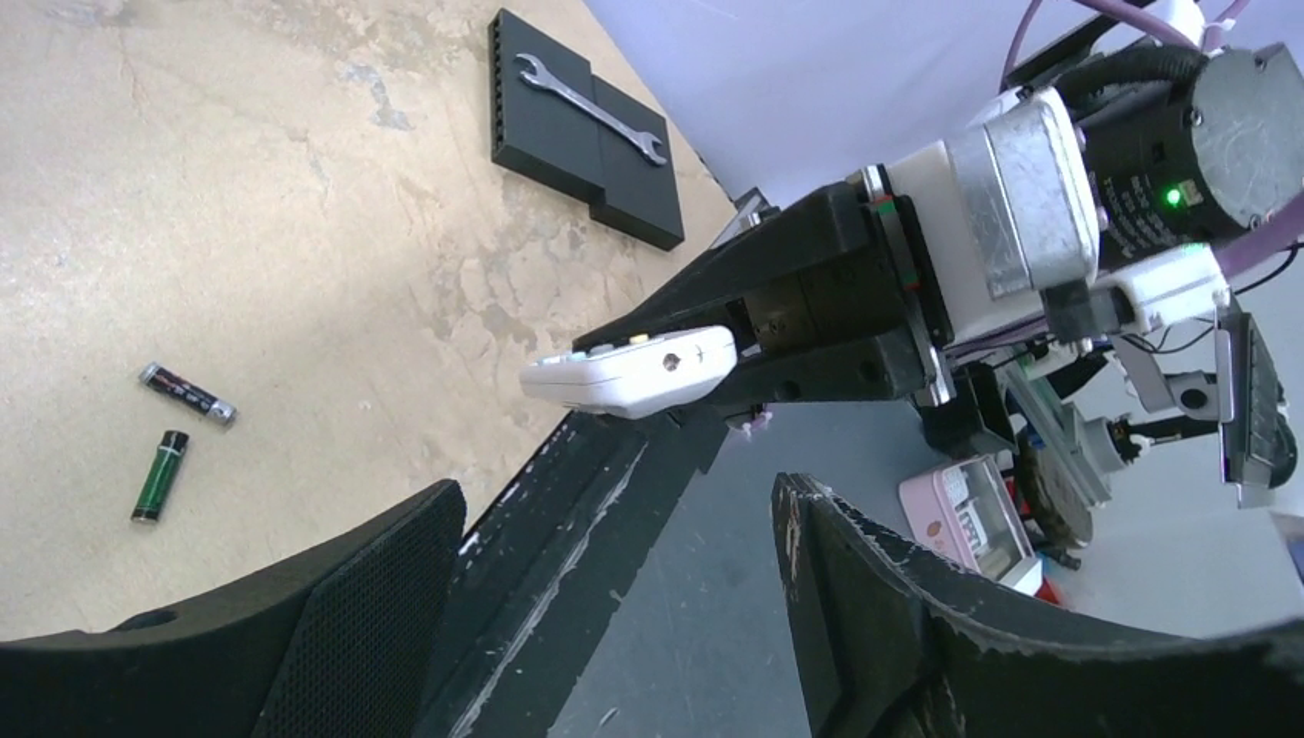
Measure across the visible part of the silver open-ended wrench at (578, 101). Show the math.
Actual span ≈ 16.4 cm
Opposite edges: (528, 68), (667, 160)
Span in the image = √((667 - 528)² + (160 - 68)²) = 167 px
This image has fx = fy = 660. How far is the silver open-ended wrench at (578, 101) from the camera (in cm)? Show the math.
Depth = focal length · actual span / span in the image = 660 · 16.4 / 167 = 64.8 cm
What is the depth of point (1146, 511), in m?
2.710
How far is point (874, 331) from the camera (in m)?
0.217
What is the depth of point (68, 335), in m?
0.303
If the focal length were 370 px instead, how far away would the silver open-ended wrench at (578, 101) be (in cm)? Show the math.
Depth = focal length · actual span / span in the image = 370 · 16.4 / 167 = 36.3 cm
